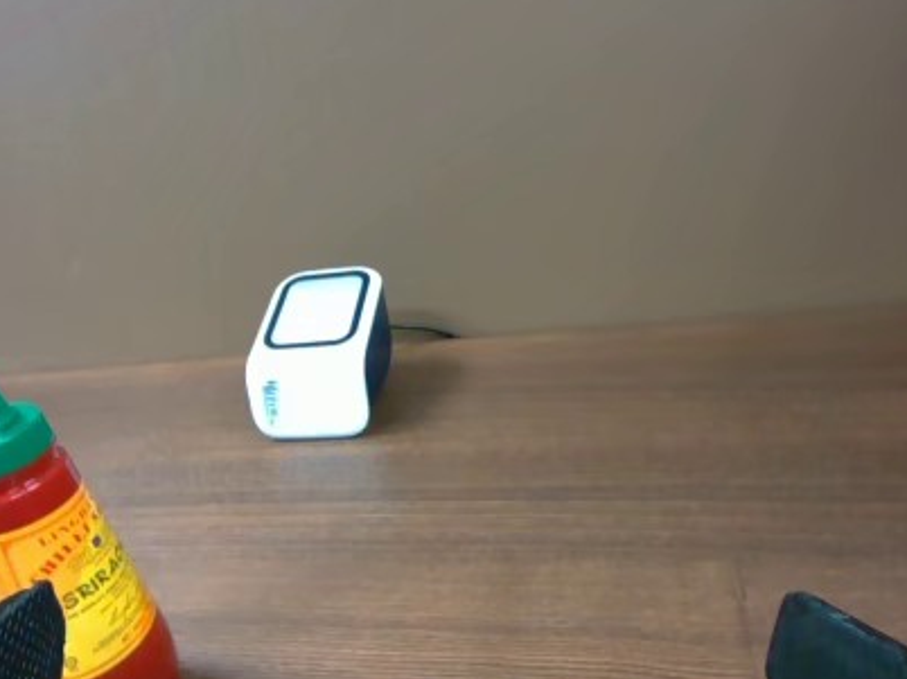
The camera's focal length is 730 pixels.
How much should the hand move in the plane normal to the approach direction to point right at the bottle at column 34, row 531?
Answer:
Left: 139 mm, down: 95 mm.
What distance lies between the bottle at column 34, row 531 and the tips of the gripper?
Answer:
About 220 mm.
